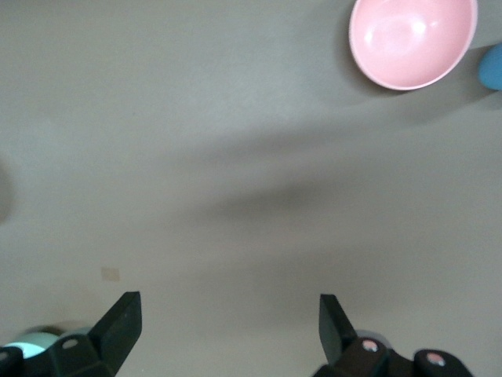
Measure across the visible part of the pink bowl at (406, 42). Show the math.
Actual size ≈ 13.2 cm
Opposite edges: (350, 45), (468, 45)
Size in the image = 468 - 350 = 118 px
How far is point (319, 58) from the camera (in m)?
0.401
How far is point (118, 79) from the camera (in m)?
0.421
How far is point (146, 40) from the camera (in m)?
0.407
